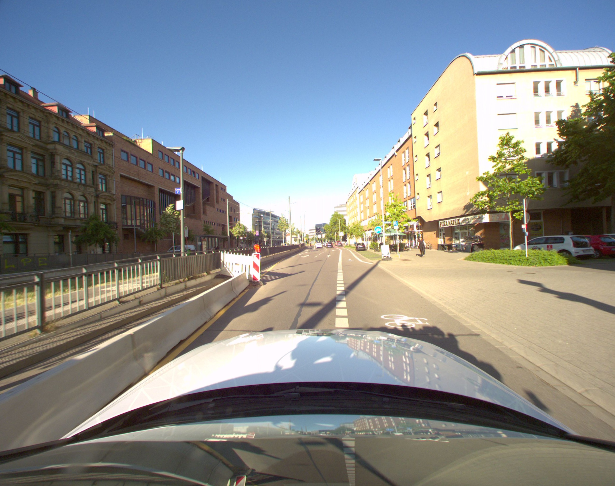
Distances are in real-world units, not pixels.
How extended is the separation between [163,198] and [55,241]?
842 inches

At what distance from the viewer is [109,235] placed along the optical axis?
27718mm

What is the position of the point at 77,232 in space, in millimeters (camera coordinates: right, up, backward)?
(-28122, 1020, -27612)

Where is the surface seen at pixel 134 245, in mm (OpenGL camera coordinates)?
(-29216, -624, -37824)

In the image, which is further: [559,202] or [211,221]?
[211,221]

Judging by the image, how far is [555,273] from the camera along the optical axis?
8.82m

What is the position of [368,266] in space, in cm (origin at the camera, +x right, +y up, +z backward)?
(379, -165, -1536)

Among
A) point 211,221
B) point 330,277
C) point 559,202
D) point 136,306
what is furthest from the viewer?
point 211,221

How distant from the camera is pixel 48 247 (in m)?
24.6

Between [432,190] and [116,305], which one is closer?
[116,305]

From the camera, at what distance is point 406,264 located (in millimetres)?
14756

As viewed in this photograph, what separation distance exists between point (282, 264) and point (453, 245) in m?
21.6

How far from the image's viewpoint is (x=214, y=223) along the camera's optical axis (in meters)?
66.5

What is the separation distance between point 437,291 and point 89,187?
3842cm

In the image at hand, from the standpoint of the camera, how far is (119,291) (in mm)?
6244

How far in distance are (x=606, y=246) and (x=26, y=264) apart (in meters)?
32.6

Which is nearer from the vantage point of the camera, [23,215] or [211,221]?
[23,215]

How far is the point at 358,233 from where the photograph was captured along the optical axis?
47845mm

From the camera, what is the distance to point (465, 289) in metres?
7.03

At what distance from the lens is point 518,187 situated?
41.2ft

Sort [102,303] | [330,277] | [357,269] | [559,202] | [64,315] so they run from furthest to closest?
[559,202], [357,269], [330,277], [102,303], [64,315]

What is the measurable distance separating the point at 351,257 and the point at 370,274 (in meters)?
15.1

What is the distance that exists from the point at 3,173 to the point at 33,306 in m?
30.6
